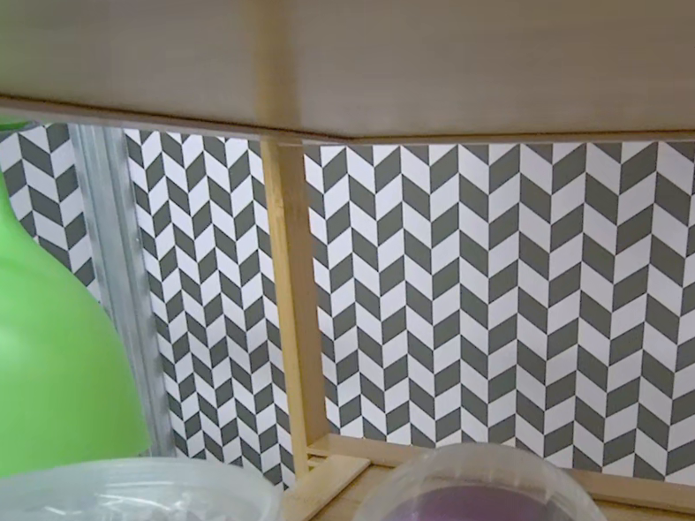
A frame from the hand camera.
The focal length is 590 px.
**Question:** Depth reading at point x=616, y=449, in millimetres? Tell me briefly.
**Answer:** From where the picture was taken, point x=616, y=449 is about 424 mm away.

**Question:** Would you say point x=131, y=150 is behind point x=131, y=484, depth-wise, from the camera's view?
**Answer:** Yes.

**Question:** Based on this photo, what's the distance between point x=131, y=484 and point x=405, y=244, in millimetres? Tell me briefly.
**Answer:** The estimated distance from point x=405, y=244 to point x=131, y=484 is 372 mm.

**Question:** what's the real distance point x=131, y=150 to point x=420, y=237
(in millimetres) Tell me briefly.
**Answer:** The distance of point x=131, y=150 from point x=420, y=237 is about 293 mm.

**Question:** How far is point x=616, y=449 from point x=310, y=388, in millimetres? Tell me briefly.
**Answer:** The distance of point x=616, y=449 from point x=310, y=388 is about 277 mm.

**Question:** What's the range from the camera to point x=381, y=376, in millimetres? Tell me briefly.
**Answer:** Point x=381, y=376 has a depth from the camera of 521 mm.

